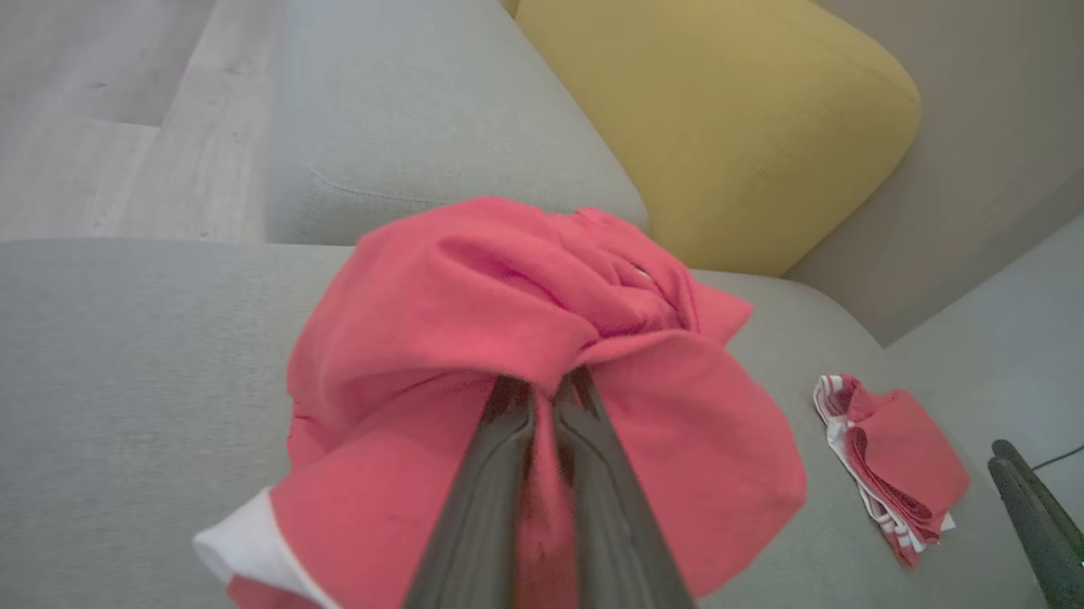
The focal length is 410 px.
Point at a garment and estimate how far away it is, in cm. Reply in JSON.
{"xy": [890, 445], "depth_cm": 40.5}
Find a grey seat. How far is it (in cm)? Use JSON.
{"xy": [152, 324], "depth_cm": 26.2}
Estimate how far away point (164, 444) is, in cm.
22.0
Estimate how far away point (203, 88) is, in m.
1.01
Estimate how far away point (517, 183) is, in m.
0.58
